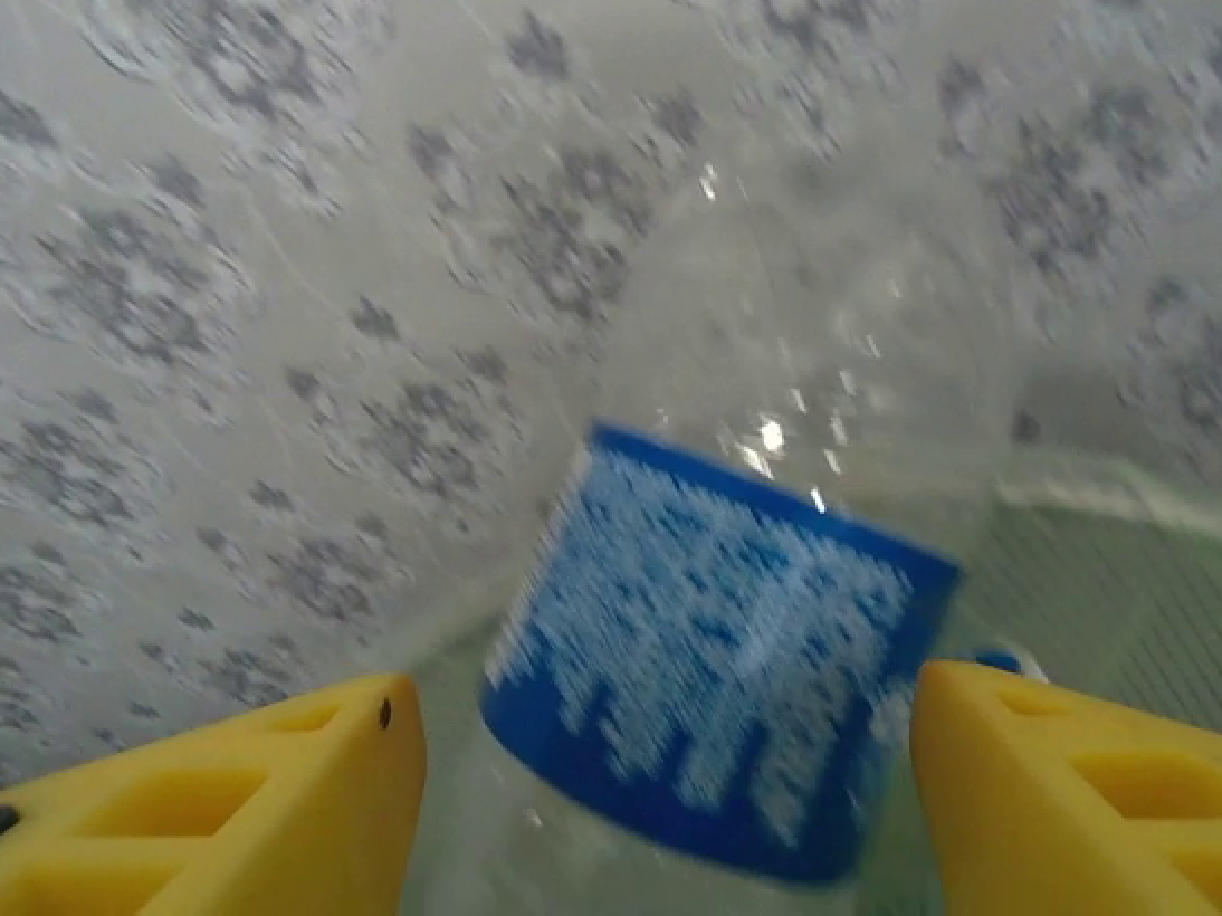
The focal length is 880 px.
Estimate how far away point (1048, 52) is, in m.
0.180
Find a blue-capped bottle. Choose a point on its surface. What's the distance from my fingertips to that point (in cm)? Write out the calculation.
Where the fingertips would meet: pixel (667, 711), depth: about 9.3 cm
Blue-capped bottle: pixel (715, 637), depth: about 9.8 cm
Ahead = object depth - fingertip depth = 9.8 - 9.3 = 0.5 cm
Right of the fingertips: about 0.5 cm
Down from the fingertips: about -0.7 cm
Distance = sqrt(ahead^2 + right^2 + down^2) = sqrt(0.5^2 + 0.5^2 + (-0.7)^2) = 1.0 cm
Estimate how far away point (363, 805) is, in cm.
7.8
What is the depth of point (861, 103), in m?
0.187
